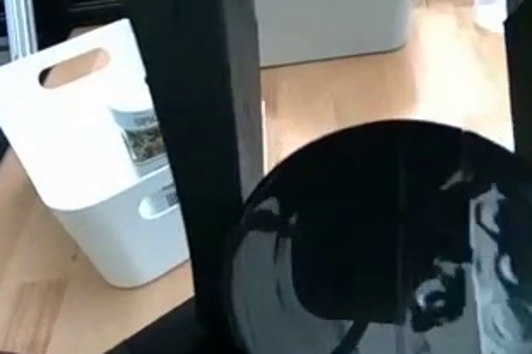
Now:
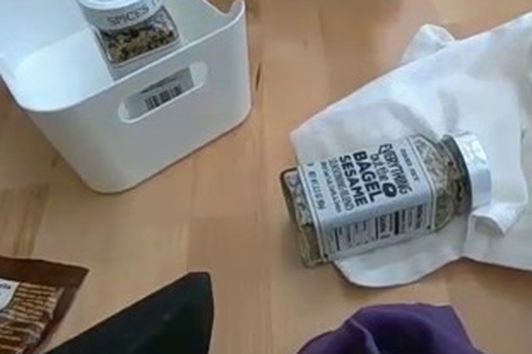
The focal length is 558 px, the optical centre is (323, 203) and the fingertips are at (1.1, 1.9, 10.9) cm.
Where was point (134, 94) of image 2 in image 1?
[156, 191]
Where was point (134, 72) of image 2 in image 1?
[157, 170]
